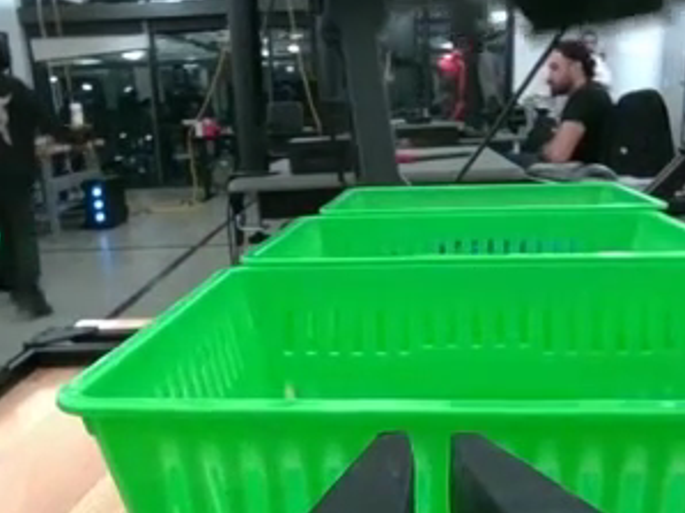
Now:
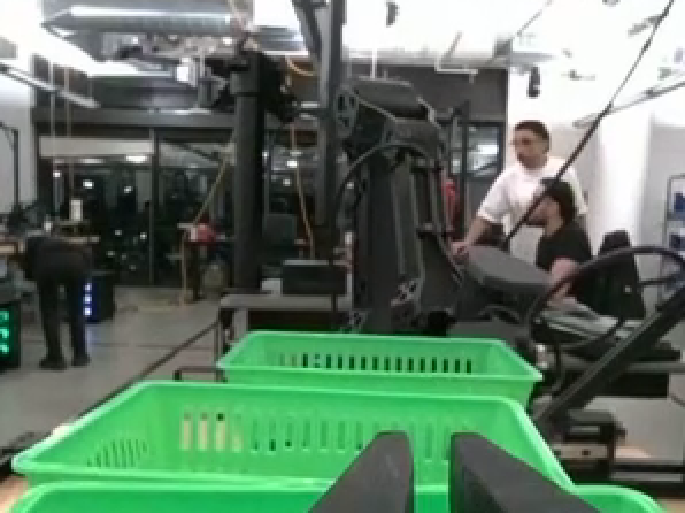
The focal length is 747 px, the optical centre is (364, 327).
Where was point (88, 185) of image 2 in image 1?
[86, 87]
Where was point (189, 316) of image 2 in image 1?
[203, 214]
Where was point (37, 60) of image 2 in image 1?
out of view
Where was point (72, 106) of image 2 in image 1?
[59, 3]
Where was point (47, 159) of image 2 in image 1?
[41, 63]
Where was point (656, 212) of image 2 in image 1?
[677, 69]
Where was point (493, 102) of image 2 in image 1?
out of view
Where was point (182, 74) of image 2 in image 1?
out of view
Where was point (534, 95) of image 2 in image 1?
out of view
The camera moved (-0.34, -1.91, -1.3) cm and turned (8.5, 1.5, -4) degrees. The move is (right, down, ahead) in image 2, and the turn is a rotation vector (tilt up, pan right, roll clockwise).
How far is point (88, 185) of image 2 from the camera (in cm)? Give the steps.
In image 1: (86, 87)
Lens distortion: small
With the camera's turn undone = (86, 87) rotated by (-8.5, -1.5, 4) degrees = (88, 184)
Shift in y = 184 − 185 = -1 px, too small to triangulate
Depth by eye ≈ 508.7 cm
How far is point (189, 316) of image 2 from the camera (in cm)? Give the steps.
In image 1: (203, 214)
Lens distortion: small
With the camera's turn undone = (203, 214) rotated by (-8.5, -1.5, 4) degrees = (189, 314)
Shift in y = 314 − 316 = -2 px, too small to triangulate
Depth by eye ≈ 514.4 cm
